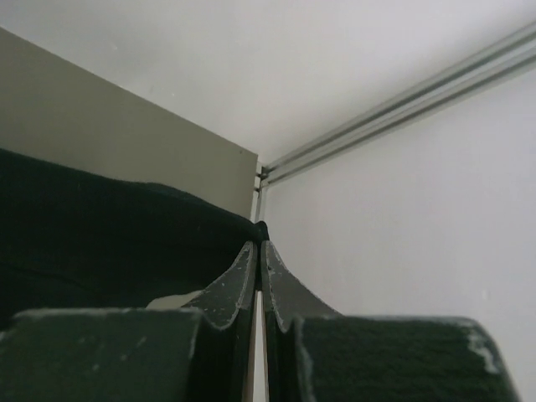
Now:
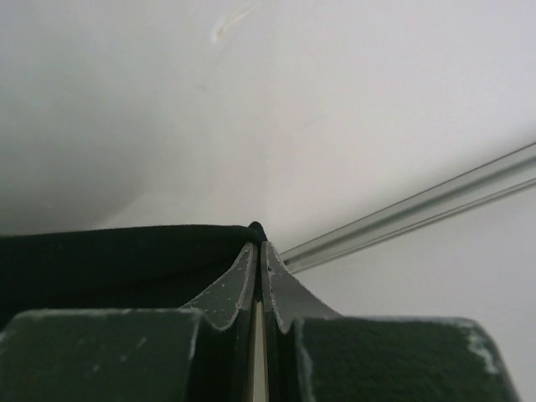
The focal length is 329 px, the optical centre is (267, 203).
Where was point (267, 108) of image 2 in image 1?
out of view
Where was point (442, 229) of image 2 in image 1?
[381, 141]
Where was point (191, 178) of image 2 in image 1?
[197, 44]
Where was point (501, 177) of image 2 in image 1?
[422, 96]
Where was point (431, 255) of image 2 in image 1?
[370, 160]
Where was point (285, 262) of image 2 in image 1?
[271, 171]
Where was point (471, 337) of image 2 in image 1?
on the gripper
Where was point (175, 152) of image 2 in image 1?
[186, 16]
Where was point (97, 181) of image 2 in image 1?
[141, 31]
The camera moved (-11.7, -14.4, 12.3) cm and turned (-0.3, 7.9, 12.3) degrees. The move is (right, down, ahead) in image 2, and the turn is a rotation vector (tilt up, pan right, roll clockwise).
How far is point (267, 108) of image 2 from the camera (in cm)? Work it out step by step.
Match in image 1: out of view, so can't triangulate
Estimated depth ≈ 18.6 cm
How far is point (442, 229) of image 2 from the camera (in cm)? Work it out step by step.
Match in image 1: (381, 141)
Lens distortion: small
Without the rotation = (381, 141) rotated by (0.3, -7.9, -12.3) degrees = (317, 124)
Shift in x = 317 - 442 = -125 px
Pixels from centre = 317 - 267 = 50 px
Depth = (focal length · move right - pixels from centre · move ahead) / shift = (329 · (-11.7) - 50 · 12.3) / (-125) = (-3849.3 - 615) / (-125) = -4464.3 / (-125) = 35.7 cm
